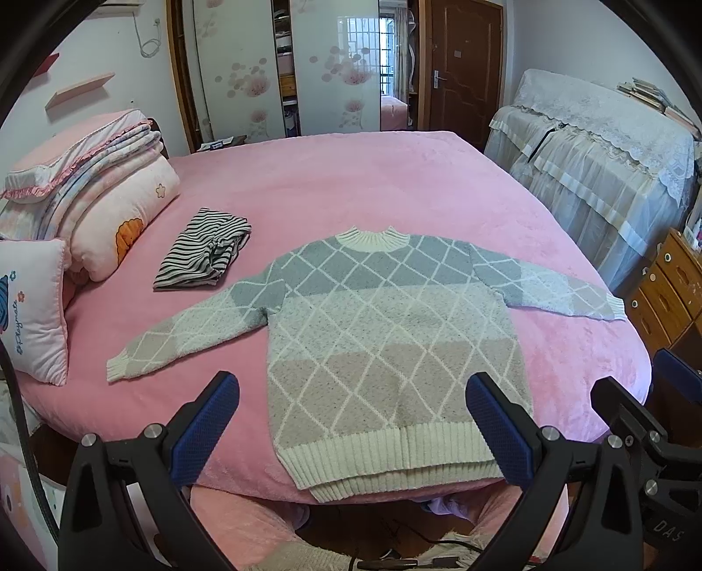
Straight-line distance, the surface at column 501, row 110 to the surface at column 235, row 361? About 227.6 cm, straight-line.
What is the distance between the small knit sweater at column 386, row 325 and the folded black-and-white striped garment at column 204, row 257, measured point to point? About 41.1 cm apart.
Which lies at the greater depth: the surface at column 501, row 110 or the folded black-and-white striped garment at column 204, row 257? The surface at column 501, row 110 is farther.
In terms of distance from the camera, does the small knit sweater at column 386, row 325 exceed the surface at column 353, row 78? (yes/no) No
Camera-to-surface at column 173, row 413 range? That's 34.5 cm.
